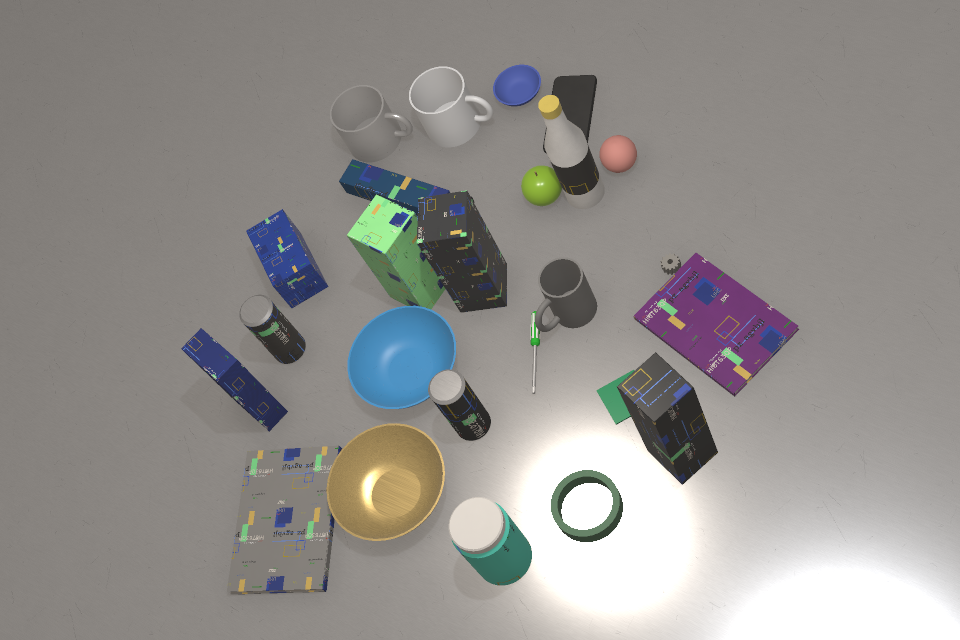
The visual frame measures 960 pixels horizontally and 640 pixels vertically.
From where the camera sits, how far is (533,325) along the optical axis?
2080 millimetres

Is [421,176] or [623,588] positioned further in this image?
[421,176]

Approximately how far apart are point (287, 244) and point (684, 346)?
0.638 metres

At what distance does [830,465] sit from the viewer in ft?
6.130

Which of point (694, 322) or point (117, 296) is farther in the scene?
point (117, 296)

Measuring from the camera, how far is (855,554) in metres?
1.805

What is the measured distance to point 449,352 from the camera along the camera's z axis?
6.860ft

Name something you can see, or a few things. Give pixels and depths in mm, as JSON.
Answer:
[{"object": "screwdriver", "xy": [535, 344], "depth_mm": 2068}, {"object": "jar", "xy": [490, 541], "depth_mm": 1803}]

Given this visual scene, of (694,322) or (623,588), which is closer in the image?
(623,588)

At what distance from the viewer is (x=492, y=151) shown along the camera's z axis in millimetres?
2268

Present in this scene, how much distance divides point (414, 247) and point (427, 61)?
0.474 metres

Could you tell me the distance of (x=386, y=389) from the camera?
211.1cm

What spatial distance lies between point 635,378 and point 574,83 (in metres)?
0.675

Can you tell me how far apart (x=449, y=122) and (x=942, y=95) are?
0.740 meters

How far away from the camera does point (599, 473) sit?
193.1 centimetres

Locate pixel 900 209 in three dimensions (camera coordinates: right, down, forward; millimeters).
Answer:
(594, -156, 2013)

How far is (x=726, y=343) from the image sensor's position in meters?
1.982

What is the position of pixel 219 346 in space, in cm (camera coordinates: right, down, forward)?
(-36.8, 3.7, 201.7)
